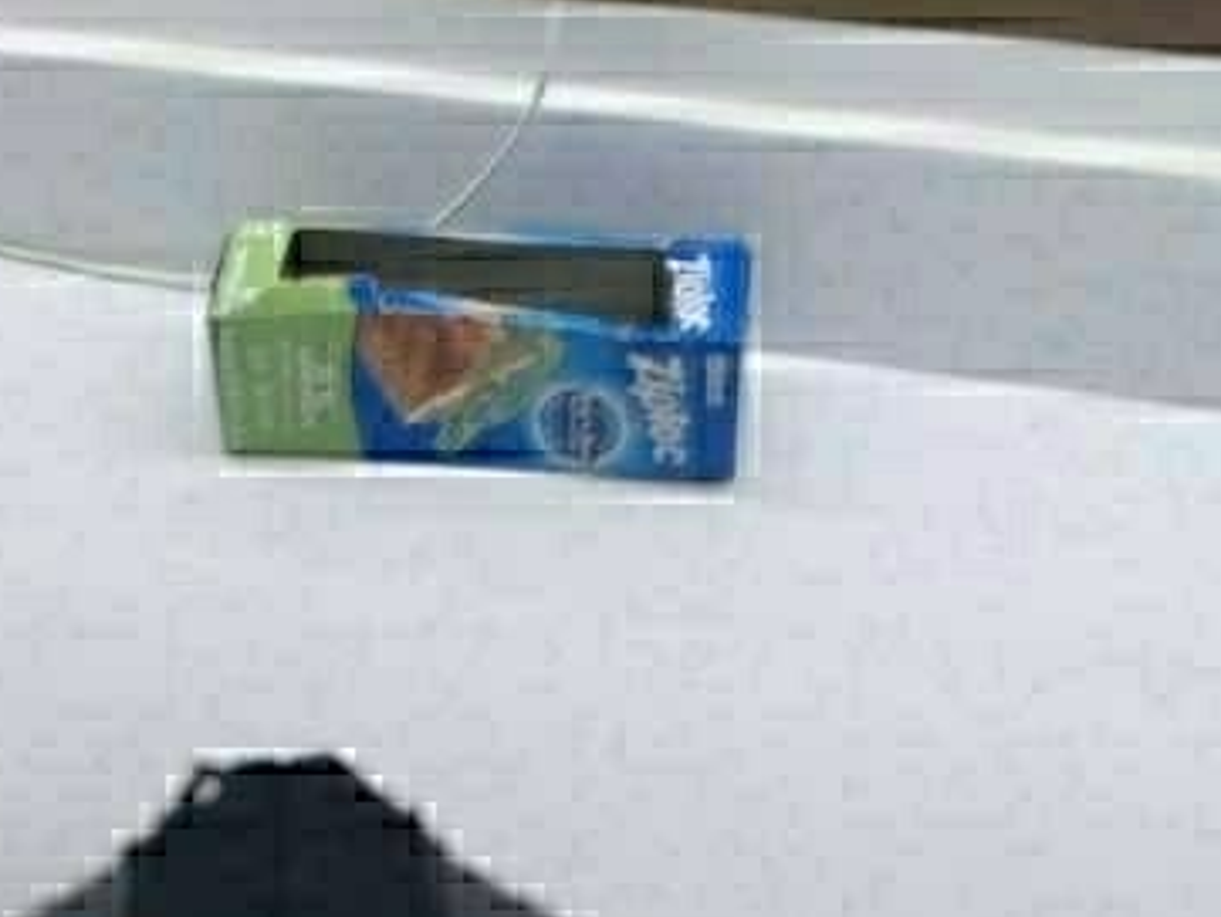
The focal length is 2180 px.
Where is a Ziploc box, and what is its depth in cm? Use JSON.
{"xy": [495, 350], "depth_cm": 68.1}
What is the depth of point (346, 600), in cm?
68.6
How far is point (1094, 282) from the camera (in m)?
0.670
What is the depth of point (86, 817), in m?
0.636
